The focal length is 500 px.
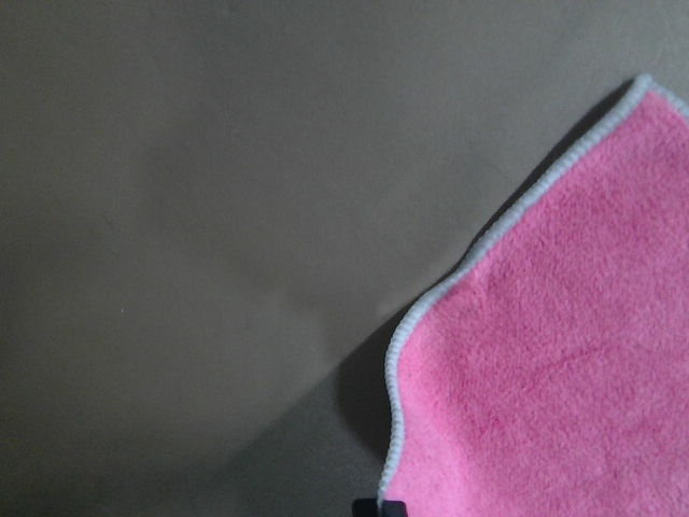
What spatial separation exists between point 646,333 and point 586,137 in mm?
87

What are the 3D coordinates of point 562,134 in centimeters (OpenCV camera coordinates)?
(8.8, -5.1, 20.2)

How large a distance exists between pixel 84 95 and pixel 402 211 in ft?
0.443

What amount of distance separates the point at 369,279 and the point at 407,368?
0.041 meters

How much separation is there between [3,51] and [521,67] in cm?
20.4

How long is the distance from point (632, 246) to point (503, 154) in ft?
0.214

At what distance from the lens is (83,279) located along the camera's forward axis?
0.210 metres

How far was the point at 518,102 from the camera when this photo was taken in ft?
0.657

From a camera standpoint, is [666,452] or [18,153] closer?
[18,153]

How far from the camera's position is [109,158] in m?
0.202

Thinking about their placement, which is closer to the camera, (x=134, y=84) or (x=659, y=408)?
(x=134, y=84)

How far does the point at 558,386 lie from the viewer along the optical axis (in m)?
0.214

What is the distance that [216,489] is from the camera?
0.225 meters

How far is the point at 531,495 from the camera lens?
22.3 cm

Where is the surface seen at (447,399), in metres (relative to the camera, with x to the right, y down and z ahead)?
(0.044, 0.059, 0.215)

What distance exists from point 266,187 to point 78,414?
0.130 m

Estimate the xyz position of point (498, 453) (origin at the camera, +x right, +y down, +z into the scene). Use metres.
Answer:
(0.068, 0.085, 0.220)

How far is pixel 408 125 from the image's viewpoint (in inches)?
7.93

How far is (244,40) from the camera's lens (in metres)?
0.196

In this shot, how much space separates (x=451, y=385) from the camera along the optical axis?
0.214 m

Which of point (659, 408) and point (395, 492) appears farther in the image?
point (659, 408)
